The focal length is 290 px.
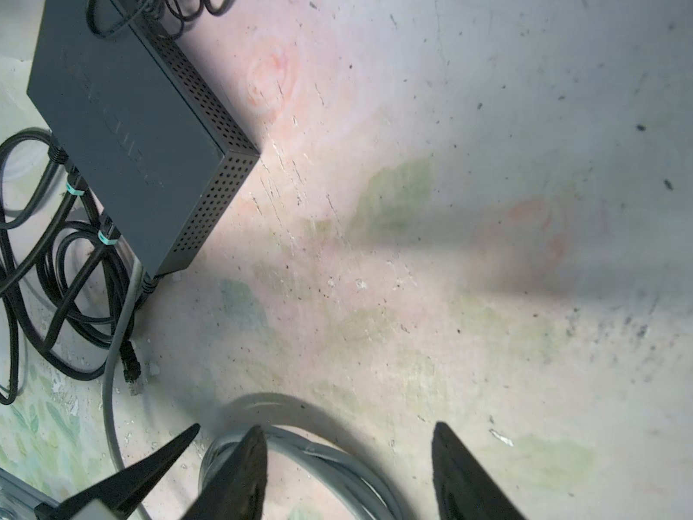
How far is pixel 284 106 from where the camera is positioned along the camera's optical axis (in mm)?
158

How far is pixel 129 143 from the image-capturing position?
0.17 meters

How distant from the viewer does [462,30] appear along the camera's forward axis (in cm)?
12.1

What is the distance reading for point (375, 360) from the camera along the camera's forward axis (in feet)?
0.53

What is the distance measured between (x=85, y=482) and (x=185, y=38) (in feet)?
1.59

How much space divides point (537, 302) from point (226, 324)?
0.609 feet

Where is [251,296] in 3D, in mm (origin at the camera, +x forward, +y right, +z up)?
(190, -62, -23)

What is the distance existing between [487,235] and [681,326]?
7.4 cm

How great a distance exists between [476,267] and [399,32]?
10.2 cm

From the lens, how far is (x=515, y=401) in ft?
0.45

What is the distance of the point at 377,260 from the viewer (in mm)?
152

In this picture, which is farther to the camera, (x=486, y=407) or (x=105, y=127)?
(x=105, y=127)

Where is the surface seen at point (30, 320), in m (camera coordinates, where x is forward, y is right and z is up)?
(0.330, -0.361, -0.064)

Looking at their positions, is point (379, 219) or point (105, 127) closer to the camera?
point (379, 219)

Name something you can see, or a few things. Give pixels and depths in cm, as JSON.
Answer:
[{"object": "loose black plug", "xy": [130, 360], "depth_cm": 24.1}]

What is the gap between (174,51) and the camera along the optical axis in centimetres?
16.7

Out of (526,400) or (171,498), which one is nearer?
(526,400)

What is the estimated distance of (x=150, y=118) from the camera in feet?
0.53
